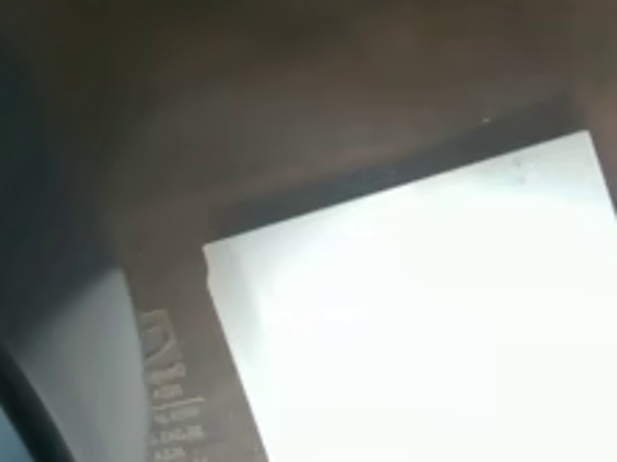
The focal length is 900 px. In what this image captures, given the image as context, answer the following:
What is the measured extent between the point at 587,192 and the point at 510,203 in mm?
12

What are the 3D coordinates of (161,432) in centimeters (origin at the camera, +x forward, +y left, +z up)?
(18.1, 3.0, -4.1)

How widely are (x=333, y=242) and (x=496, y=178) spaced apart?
3.0 centimetres

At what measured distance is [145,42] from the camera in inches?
6.64

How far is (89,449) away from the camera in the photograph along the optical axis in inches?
2.68

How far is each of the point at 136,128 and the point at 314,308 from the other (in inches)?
1.90

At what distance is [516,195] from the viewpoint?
163mm

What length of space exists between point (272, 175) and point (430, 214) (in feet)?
0.095

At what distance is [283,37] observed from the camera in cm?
16.4

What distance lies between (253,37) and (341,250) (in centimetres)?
4.2

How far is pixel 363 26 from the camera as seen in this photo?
6.38 inches

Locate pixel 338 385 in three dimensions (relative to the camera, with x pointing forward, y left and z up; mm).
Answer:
(173, -5, -29)

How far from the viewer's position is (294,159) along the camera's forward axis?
16.8cm

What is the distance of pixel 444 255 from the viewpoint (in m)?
0.166

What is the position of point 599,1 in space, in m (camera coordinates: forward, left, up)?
(0.157, -0.046, 0.038)

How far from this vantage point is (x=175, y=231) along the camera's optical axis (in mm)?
174

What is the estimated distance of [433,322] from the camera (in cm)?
16.9

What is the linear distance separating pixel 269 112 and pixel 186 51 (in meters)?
0.020
